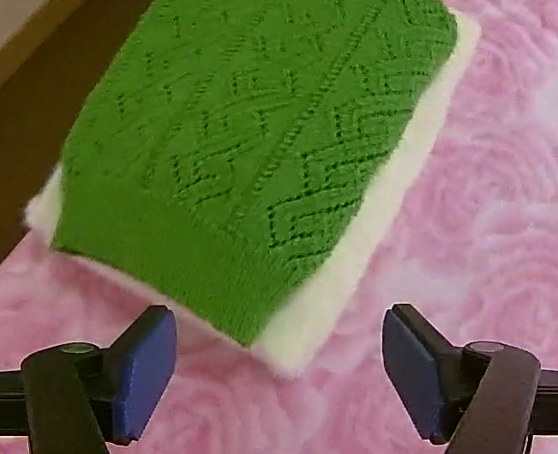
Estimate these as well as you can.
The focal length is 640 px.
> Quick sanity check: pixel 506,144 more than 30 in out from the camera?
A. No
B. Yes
A. No
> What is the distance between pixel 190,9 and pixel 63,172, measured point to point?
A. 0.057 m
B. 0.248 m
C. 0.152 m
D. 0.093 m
C. 0.152 m
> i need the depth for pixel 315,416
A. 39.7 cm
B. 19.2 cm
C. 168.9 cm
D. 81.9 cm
A. 39.7 cm
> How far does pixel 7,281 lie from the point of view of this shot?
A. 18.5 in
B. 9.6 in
A. 18.5 in
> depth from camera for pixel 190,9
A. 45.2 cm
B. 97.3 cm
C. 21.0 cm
A. 45.2 cm
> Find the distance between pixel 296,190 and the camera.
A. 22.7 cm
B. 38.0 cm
B. 38.0 cm
